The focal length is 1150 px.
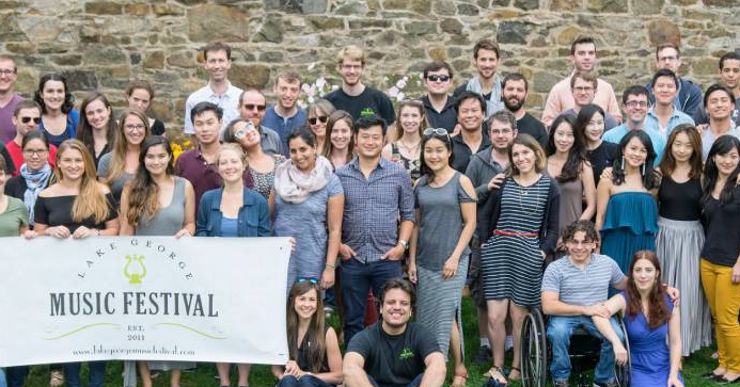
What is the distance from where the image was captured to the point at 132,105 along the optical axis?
25.1ft

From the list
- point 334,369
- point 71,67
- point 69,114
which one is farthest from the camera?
point 71,67

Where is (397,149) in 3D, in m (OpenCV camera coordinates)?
(0.18, -0.28, 7.41)

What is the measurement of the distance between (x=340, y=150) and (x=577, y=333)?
1833 mm

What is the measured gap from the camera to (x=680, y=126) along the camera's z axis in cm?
700

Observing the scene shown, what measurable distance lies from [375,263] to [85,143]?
205cm

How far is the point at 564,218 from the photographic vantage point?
720cm

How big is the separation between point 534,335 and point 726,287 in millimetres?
1265

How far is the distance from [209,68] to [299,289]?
96.4 inches

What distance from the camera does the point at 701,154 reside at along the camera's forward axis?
7003 mm

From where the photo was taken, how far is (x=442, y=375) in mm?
6114

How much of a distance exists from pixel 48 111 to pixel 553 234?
135 inches

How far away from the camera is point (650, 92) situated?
9499mm

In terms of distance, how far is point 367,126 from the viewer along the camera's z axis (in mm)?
6759

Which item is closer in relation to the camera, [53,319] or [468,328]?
[53,319]

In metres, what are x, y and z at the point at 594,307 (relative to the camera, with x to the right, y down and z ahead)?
(1.31, 0.67, 6.68)

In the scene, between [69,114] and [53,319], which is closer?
[53,319]

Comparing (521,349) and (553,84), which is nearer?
(521,349)

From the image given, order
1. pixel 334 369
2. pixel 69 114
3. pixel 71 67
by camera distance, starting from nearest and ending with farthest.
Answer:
1. pixel 334 369
2. pixel 69 114
3. pixel 71 67

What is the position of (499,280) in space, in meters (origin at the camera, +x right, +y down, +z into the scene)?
(0.79, 0.53, 6.99)

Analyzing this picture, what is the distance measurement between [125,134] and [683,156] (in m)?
3.43

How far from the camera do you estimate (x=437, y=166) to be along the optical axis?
270 inches

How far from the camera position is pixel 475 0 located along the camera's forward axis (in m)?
10.4
